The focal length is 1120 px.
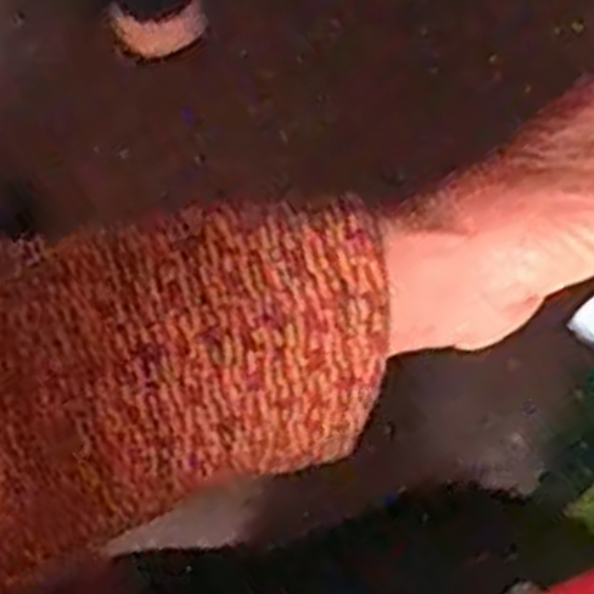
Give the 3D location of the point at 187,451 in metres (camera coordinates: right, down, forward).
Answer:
(-0.033, 0.047, 0.338)

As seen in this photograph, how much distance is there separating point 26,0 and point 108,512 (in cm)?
94.6

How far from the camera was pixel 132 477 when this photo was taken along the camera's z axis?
33.7 cm

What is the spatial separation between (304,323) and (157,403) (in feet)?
0.16

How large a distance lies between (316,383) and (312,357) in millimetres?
10

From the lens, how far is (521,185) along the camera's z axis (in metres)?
0.34

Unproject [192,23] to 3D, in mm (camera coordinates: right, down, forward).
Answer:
(-95, -242, 1045)

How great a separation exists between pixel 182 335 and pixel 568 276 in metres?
0.12

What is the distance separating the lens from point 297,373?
0.34 metres

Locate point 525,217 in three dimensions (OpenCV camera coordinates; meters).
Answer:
(0.065, -0.022, 0.333)

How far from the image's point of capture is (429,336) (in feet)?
1.16

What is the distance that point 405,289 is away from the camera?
13.37 inches

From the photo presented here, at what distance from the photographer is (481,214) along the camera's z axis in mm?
335

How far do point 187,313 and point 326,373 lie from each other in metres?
0.05

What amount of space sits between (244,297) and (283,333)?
0.62 inches

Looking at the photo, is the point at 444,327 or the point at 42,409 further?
the point at 444,327

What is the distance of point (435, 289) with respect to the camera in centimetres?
34.2

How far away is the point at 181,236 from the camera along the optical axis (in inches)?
13.32

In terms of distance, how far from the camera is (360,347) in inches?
13.39
